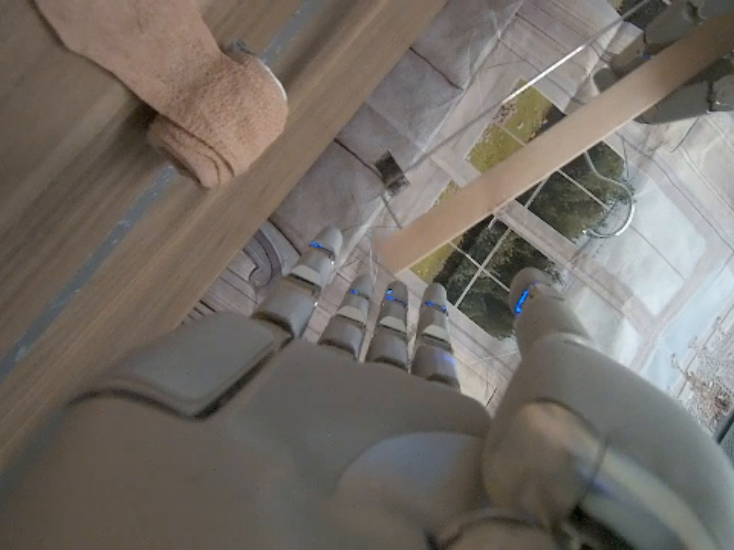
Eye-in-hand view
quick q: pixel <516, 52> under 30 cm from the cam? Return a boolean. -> False
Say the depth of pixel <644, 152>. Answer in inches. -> Approximately 19.8 in
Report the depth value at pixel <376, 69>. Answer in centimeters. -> Approximately 50.6 cm
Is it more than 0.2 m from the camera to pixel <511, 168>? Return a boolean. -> True
